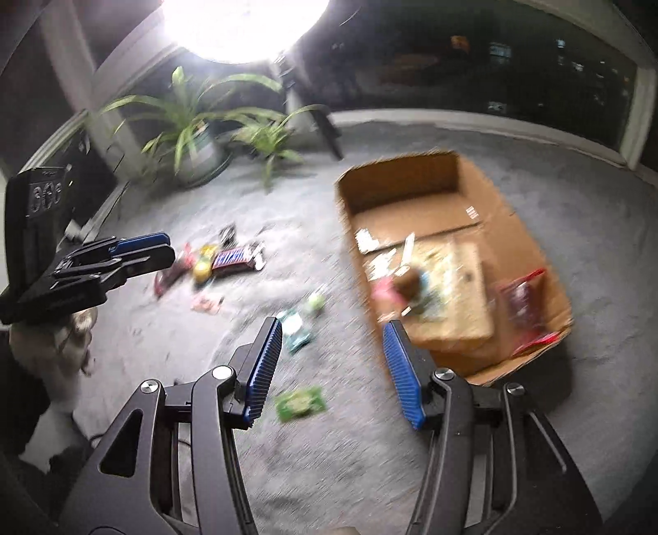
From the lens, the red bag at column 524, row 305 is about 17 cm away.
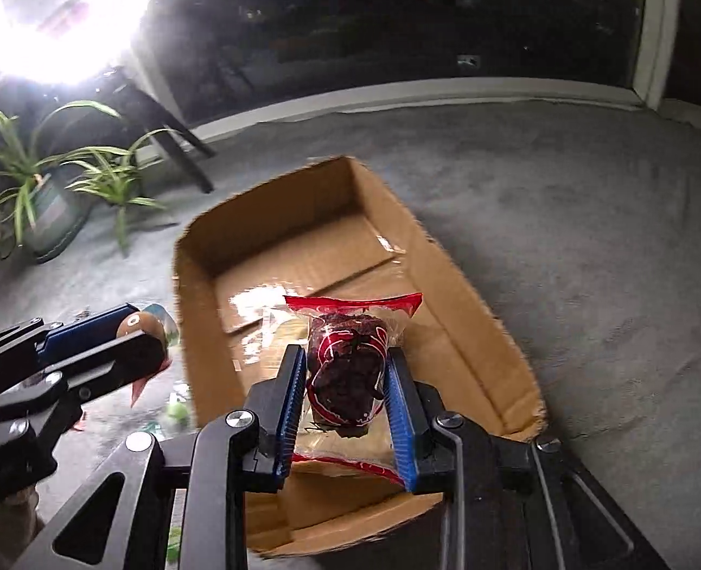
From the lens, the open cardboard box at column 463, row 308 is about 20 cm away.
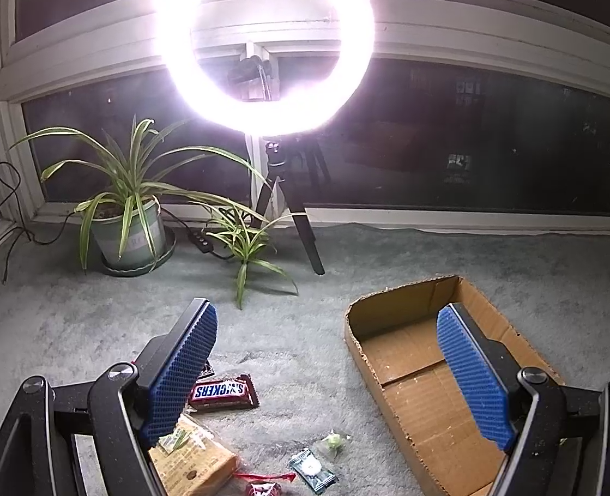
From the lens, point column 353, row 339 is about 33 cm away.
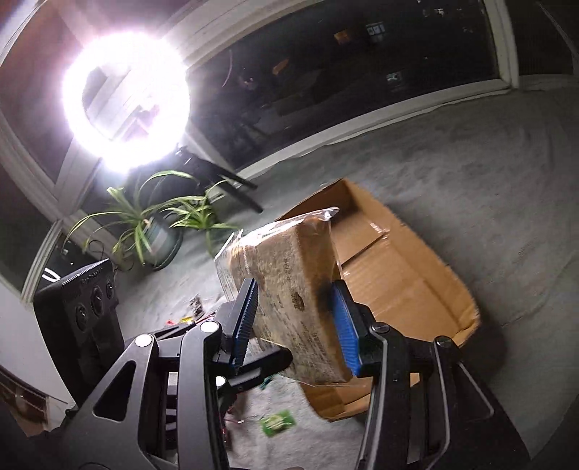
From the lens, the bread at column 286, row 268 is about 13 cm away.
